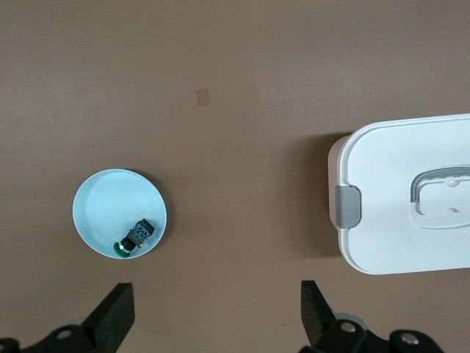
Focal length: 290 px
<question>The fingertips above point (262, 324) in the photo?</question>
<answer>Yes.</answer>
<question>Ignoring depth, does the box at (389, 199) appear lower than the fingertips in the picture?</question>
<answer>No.</answer>
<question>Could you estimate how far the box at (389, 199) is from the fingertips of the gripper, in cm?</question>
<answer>The box at (389, 199) is 35 cm away.</answer>
